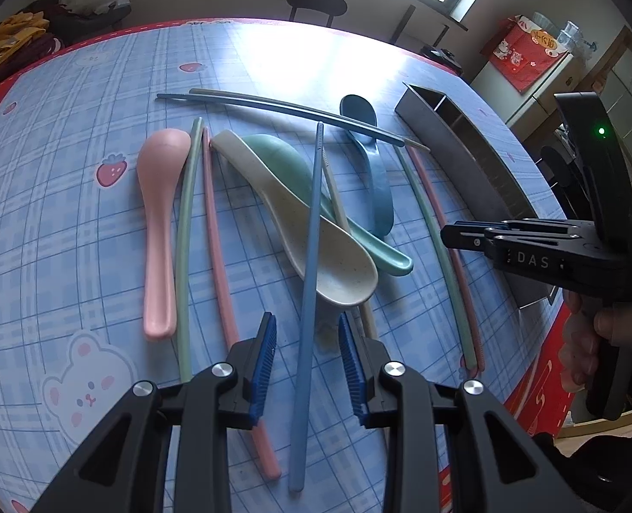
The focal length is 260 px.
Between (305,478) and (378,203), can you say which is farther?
(378,203)

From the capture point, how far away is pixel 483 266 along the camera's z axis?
213 millimetres

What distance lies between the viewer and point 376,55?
38.3 cm

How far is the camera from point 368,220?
0.606 feet

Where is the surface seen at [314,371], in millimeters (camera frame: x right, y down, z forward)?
(-1, 60, 129)

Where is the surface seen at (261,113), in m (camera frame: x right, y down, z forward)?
(-0.046, -0.122, 0.200)

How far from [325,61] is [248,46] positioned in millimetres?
108

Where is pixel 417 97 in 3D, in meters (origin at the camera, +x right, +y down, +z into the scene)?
(0.115, -0.177, 0.240)

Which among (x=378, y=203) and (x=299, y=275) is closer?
(x=299, y=275)

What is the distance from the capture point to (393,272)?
158 mm

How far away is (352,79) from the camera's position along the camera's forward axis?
0.29 meters

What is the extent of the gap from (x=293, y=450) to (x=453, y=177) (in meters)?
0.28

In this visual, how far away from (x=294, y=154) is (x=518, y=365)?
26.9 cm

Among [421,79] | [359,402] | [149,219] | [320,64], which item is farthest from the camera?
[421,79]

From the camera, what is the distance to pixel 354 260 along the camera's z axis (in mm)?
142

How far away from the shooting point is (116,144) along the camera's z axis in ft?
0.47

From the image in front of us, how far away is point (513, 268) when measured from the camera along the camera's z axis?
0.12 m

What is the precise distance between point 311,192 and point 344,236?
3.3 centimetres

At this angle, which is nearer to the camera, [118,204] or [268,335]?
[268,335]

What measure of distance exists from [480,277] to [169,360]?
0.24m

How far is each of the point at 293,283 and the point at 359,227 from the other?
5.9cm

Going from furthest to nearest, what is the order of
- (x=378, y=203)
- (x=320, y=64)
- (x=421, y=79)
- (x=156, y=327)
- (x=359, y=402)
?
(x=421, y=79)
(x=320, y=64)
(x=378, y=203)
(x=156, y=327)
(x=359, y=402)

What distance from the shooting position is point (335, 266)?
0.14 metres
